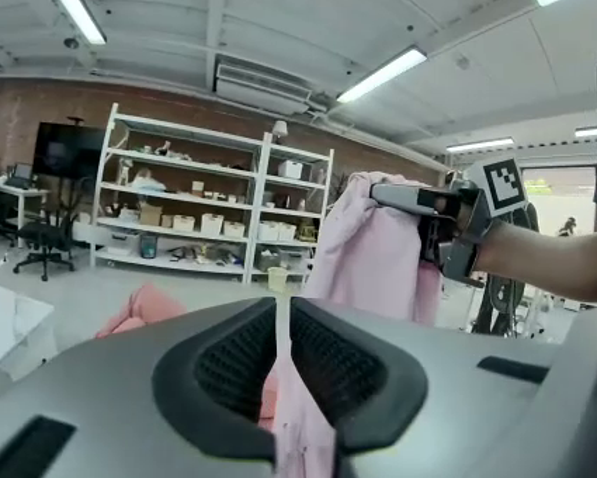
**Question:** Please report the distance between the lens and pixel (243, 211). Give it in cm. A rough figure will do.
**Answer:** about 347 centimetres

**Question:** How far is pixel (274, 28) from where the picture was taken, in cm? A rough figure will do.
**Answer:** about 167 centimetres

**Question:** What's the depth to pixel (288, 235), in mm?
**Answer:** about 3237 millimetres

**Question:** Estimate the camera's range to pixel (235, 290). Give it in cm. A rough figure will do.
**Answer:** about 284 centimetres

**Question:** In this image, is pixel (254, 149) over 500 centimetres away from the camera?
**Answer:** no

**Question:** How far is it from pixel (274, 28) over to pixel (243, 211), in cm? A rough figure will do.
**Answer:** about 270 centimetres

